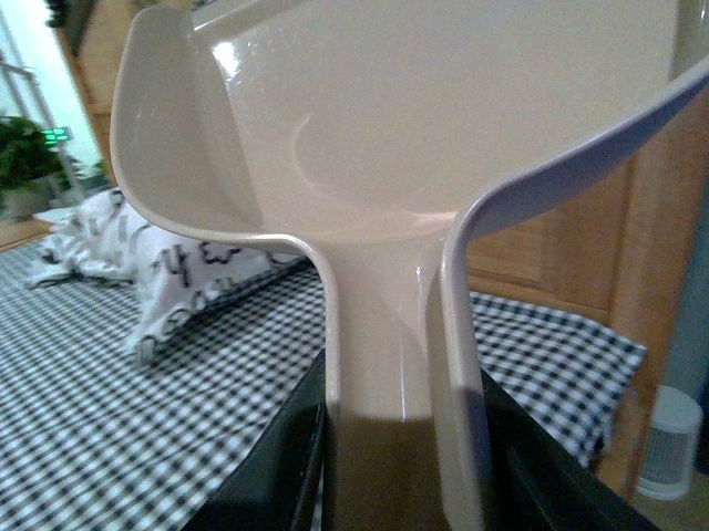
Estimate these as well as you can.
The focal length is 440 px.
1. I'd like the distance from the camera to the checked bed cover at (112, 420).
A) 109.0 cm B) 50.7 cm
B)
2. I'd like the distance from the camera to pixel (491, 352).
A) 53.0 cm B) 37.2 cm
A)
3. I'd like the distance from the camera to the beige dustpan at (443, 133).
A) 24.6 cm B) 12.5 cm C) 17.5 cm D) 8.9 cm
C)
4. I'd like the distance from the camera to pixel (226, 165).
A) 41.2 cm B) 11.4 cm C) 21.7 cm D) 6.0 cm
C)
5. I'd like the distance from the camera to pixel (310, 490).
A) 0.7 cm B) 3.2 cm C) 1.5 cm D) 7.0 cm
D)
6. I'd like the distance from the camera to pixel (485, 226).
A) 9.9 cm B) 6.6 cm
A)
